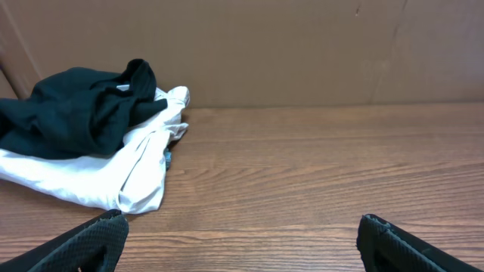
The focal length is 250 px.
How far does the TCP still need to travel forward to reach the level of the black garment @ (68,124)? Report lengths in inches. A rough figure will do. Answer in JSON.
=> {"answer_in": 8}
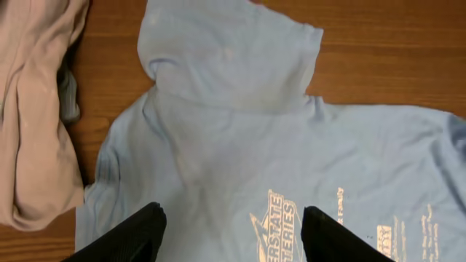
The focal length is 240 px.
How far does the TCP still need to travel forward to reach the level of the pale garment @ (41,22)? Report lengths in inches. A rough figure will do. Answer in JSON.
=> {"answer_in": 6}
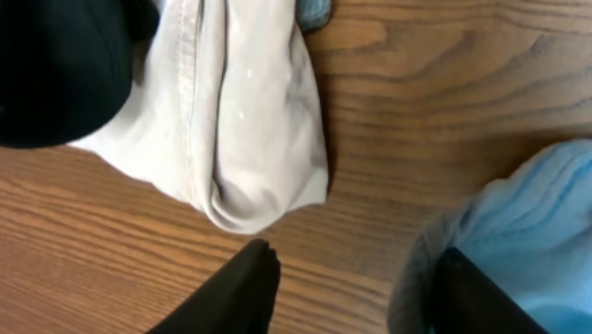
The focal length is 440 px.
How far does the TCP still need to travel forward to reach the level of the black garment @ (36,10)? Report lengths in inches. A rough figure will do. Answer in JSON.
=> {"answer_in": 3}
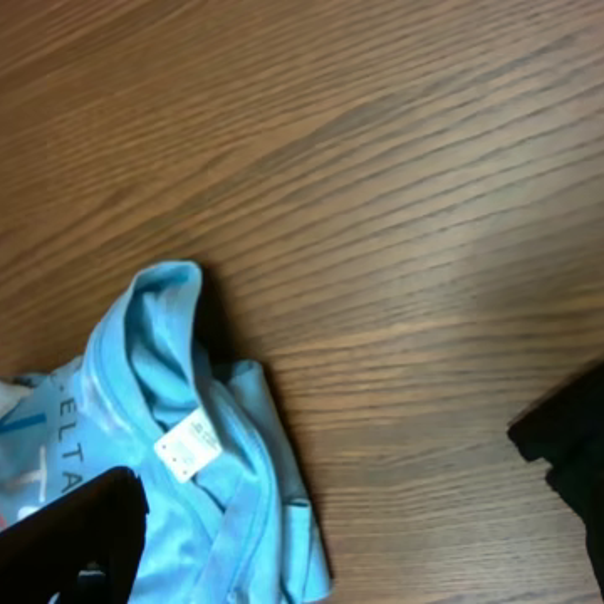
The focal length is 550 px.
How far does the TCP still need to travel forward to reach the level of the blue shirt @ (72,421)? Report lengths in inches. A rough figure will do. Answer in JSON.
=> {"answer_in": 7}
